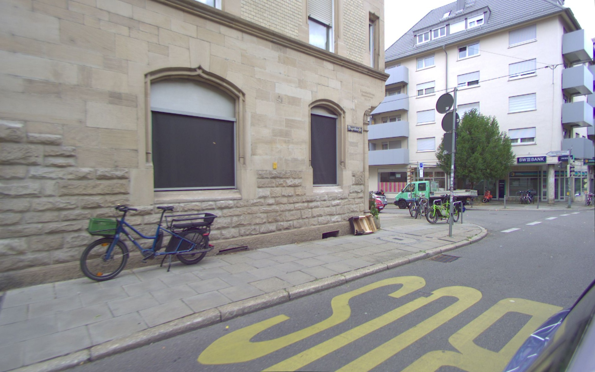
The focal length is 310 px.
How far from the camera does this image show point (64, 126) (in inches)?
183

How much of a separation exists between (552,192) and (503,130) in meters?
6.39

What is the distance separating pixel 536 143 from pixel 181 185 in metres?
31.0

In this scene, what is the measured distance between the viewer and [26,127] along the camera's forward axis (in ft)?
14.3

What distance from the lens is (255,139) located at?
687cm

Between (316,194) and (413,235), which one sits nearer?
(316,194)

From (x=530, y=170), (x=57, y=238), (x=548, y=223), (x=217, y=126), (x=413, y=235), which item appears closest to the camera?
(x=57, y=238)

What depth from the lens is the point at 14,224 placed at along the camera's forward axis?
14.1ft

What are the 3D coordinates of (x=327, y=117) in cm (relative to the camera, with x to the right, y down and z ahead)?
(96, -176, 869)

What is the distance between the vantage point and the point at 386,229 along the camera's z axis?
9633 millimetres

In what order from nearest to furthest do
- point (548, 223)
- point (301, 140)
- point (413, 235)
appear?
point (301, 140) < point (413, 235) < point (548, 223)

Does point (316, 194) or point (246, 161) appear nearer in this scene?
point (246, 161)

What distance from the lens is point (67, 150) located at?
15.3ft

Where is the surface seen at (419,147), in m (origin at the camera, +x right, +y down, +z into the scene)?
(13.70, -3.69, 33.53)

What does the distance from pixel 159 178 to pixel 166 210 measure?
924mm

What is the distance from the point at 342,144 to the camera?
891 cm

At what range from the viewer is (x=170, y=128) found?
231 inches

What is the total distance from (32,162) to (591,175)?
46597 mm

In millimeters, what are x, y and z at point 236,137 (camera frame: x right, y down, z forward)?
(-1255, -963, 6798)

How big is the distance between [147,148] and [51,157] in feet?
4.46

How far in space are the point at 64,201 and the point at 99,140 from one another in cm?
104

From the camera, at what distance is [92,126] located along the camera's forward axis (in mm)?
4889

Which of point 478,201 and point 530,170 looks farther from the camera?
point 530,170
